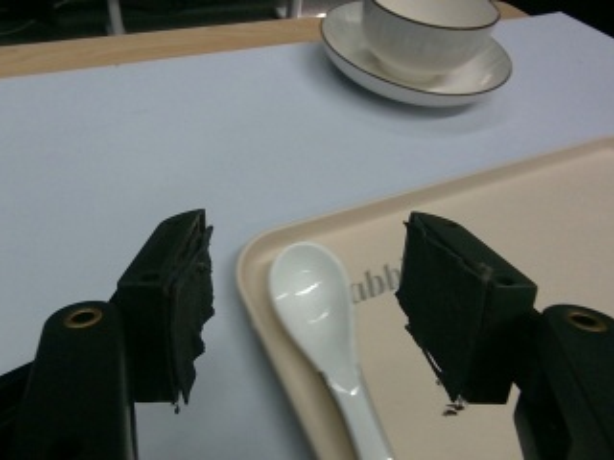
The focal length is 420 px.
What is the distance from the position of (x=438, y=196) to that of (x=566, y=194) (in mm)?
110

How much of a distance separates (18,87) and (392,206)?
308 millimetres

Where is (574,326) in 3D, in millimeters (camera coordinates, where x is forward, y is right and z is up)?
(70, 43, -16)

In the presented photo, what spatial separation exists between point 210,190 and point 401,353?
156mm

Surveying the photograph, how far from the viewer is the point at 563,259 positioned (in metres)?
0.287

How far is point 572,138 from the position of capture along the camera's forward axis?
0.395 metres

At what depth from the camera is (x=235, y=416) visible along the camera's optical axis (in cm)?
18.7

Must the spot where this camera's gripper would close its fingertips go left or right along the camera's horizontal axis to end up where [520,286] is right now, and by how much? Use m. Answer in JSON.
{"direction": "right", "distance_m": 0.037}

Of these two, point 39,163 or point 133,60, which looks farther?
point 133,60

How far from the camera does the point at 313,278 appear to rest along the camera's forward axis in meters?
0.228

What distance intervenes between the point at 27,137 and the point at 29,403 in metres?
0.297

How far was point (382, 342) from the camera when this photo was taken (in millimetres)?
223

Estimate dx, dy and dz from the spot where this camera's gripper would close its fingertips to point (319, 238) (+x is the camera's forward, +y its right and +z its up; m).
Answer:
(0.147, 0.008, -0.003)

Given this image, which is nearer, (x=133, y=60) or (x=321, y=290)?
(x=321, y=290)

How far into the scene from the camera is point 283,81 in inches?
14.98

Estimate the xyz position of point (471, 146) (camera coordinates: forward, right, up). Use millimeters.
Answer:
(360, 136, 70)

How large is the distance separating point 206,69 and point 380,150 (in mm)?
176

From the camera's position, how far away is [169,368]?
0.240 ft

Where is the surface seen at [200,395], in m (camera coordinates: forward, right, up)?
(0.190, -0.050, -0.078)

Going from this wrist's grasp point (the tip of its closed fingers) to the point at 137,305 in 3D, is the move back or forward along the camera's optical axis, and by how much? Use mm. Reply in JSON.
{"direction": "back", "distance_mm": 43}

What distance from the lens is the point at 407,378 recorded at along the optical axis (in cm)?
21.3

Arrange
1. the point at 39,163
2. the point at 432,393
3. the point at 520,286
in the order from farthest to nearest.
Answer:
1. the point at 39,163
2. the point at 432,393
3. the point at 520,286

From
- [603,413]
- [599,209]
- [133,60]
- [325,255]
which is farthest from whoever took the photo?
[133,60]

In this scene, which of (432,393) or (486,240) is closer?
(432,393)

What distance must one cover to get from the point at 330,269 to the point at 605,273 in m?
0.186

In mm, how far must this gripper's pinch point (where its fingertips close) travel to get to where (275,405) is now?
116

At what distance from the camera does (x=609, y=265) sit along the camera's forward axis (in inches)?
11.46
